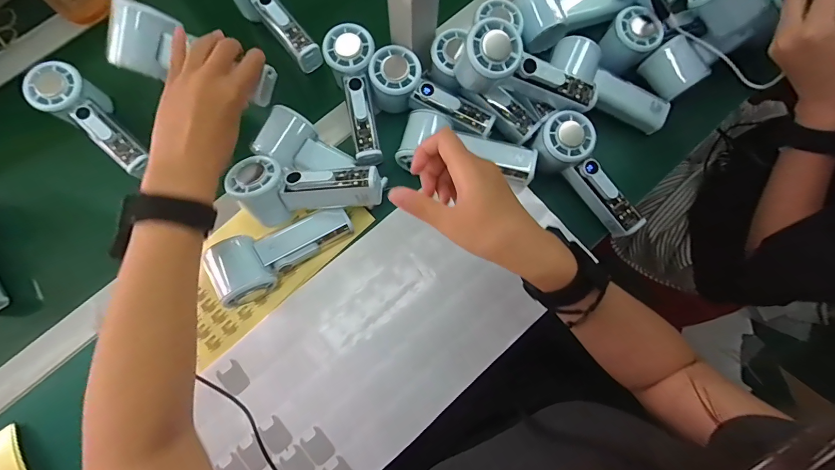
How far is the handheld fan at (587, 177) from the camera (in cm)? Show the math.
Endpoints: (548, 113), (617, 237)
True size ≈ 16.2 cm
Size in pixels = √((617 - 548)² + (237 - 113)²) = 142 px
Focal length ≈ 370 px
Distance = focal length · true size / size in pixels = 370 · 16.2 / 142 = 42.2 cm
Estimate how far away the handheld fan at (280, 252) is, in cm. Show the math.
Endpoints: (211, 281), (350, 219)
True size ≈ 16.9 cm
Size in pixels = √((350 - 211)² + (281 - 219)²) = 152 px
Distance = focal length · true size / size in pixels = 370 · 16.9 / 152 = 41.1 cm
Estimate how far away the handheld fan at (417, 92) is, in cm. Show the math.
Endpoints: (370, 85), (494, 115)
True size ≈ 14.9 cm
Size in pixels = √((494 - 370)² + (115 - 85)²) = 128 px
Distance = focal length · true size / size in pixels = 370 · 14.9 / 128 = 43.1 cm
